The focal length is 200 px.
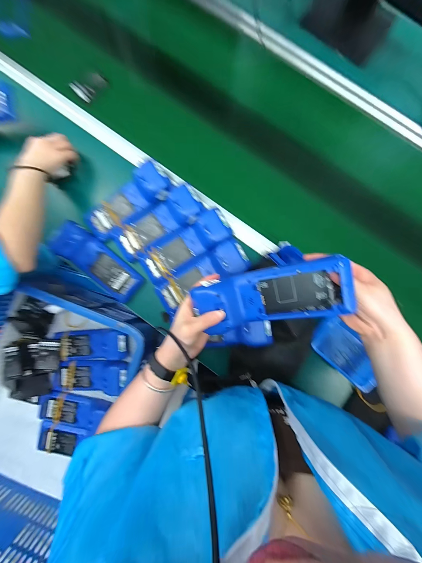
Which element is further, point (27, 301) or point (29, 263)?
point (27, 301)

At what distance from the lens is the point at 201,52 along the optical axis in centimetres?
61.9

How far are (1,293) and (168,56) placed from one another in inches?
32.81

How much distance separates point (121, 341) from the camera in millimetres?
524

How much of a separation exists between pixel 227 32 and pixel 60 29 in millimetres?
451

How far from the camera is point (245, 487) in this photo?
202 mm

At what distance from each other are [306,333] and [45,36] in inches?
40.05

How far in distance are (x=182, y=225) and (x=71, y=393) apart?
0.545m

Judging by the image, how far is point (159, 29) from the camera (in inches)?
24.05

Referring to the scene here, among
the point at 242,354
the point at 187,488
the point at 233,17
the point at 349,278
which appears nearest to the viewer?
the point at 187,488

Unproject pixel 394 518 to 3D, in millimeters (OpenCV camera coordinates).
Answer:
(163, 210, 180)

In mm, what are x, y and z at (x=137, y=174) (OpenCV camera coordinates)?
(-172, -249, 472)

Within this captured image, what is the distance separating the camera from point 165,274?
0.478 meters

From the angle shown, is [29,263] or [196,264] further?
[196,264]

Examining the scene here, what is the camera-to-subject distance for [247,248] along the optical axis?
0.488 m

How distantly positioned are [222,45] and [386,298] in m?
0.812

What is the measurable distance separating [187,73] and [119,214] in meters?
0.573

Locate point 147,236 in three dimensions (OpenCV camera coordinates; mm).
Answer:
(-152, -109, 489)

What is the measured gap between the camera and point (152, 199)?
0.479 m

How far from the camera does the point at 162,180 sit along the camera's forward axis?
46.2 cm

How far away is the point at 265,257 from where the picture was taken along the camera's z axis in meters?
0.491

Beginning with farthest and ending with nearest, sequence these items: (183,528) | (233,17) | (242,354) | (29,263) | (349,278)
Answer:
1. (233,17)
2. (242,354)
3. (29,263)
4. (349,278)
5. (183,528)

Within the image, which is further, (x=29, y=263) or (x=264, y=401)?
(x=29, y=263)
